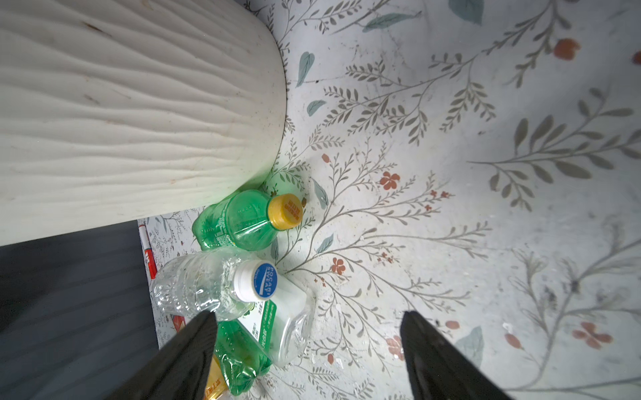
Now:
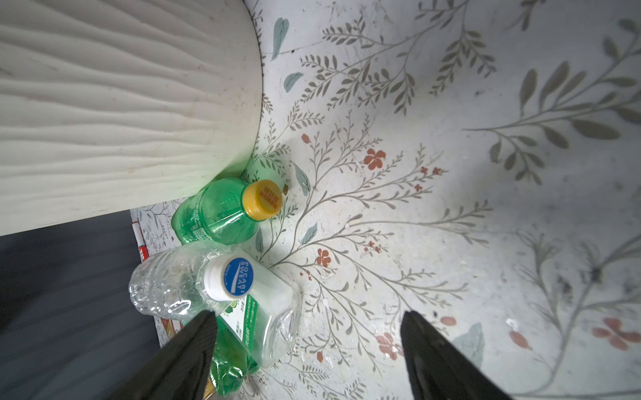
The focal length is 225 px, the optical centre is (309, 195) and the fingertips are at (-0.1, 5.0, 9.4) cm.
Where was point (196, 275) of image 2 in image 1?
[224, 278]
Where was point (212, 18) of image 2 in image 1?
[249, 51]
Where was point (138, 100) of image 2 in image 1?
[188, 122]
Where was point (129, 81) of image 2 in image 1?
[183, 107]
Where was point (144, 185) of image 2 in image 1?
[180, 194]
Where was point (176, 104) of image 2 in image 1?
[216, 125]
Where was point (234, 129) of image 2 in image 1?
[260, 146]
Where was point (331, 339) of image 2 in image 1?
[342, 342]
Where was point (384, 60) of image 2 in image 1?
[401, 98]
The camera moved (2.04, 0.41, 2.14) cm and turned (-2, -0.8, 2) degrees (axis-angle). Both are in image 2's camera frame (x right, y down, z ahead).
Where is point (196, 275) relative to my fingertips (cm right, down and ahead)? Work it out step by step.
Same point in image 1: (224, 278)
Lens distortion: small
Corrected for the turn = (224, 278) rotated by (2, 0.8, -2) degrees = (231, 272)
Parallax in x = 231 - 196 = 35 px
Pixels from centre = 231 - 309 = -78 px
Depth = (focal length × move right - pixels from centre × move ahead) / parallax = (225 × 2.04 - (-78) × 2.14) / 35 = (459 - (-166.92)) / 35 = 625.92 / 35 = 17.9 cm
Right of the camera ≈ -9.0 cm
Down from the camera ≈ 6.0 cm
Offset = (right, down, depth) - fingertips = (-9.0, 6.0, 17.9) - (-0.1, 5.0, 9.4) = (-8.9, 1.0, 8.5) cm
Between the fingers? no
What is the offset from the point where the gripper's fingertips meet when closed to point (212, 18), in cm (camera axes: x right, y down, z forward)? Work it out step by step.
Same point in image 1: (249, 51)
Lens distortion: small
Corrected for the turn = (249, 51) rotated by (2, 0.8, -2) degrees = (246, 42)
Parallax in x = 246 - 212 = 34 px
Pixels from centre = 246 - 309 = -63 px
Depth = (focal length × move right - pixels from centre × move ahead) / parallax = (225 × 2.04 - (-63) × 2.14) / 34 = (459 - (-134.82)) / 34 = 593.82 / 34 = 17.5 cm
Right of the camera ≈ -7.5 cm
Down from the camera ≈ -12.9 cm
Offset = (right, down, depth) - fingertips = (-7.5, -12.9, 17.5) - (-0.1, 5.0, 9.4) = (-7.4, -17.9, 8.1) cm
Between the fingers? no
